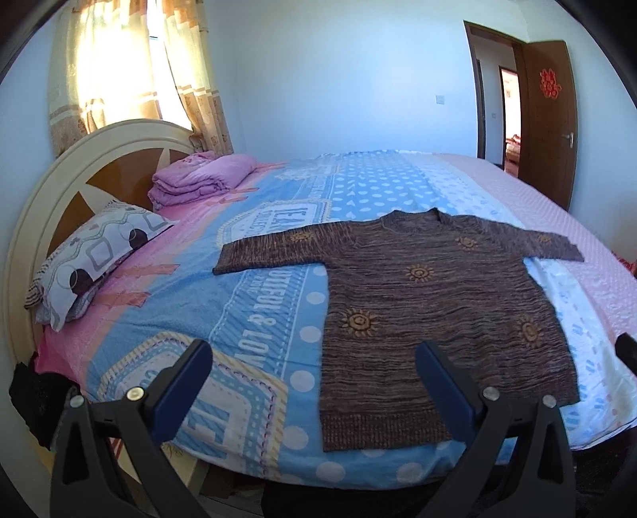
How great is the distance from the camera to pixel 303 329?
342mm

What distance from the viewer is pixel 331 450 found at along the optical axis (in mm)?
208

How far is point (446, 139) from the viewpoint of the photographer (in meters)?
1.939

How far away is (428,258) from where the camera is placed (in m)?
0.433

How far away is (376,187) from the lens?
807mm

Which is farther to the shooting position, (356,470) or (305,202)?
(305,202)

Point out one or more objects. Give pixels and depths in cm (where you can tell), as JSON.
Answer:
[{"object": "patterned pillow", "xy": [96, 259]}, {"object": "headboard", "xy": [80, 175]}, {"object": "open brown door", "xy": [546, 120]}, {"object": "brown knit sweater", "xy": [430, 303], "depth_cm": 34.0}, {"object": "folded pink blanket", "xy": [203, 179], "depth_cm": 101.9}, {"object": "curtained window", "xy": [120, 68]}]

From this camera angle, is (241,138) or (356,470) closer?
(356,470)

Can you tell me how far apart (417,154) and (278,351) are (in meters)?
1.469

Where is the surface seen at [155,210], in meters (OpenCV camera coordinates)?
(-0.841, -0.327, 1.097)

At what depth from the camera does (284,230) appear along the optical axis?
0.603 metres

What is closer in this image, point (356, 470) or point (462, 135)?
point (356, 470)

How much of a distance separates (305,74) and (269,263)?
228.0 centimetres

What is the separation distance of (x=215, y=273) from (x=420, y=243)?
435mm

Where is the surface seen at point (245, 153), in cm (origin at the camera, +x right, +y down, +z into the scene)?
(-68.7, -123.4, 226.9)

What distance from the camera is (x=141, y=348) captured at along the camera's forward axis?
1.070 ft

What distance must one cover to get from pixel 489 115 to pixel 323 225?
4.509 metres

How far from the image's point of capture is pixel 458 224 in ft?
1.648
